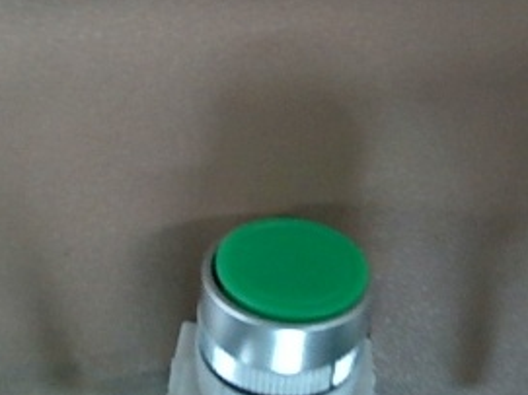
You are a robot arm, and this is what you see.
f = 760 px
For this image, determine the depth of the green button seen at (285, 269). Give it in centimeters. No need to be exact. Depth: 12 cm.
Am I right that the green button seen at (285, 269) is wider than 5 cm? no
